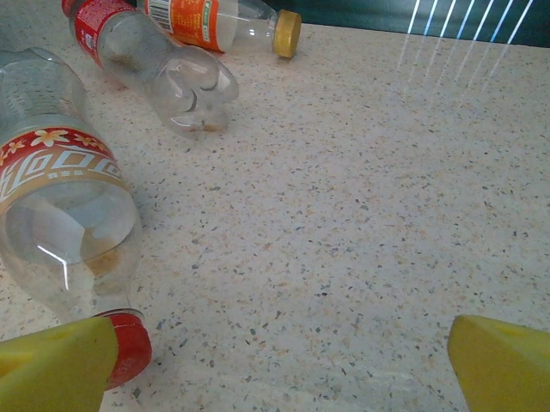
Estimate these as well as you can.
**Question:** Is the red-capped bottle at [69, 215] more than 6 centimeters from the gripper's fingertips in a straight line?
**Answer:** yes

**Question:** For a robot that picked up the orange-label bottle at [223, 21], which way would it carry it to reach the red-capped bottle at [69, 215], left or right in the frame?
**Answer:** left

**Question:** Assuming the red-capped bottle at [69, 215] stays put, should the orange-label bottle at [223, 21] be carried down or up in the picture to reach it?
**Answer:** down

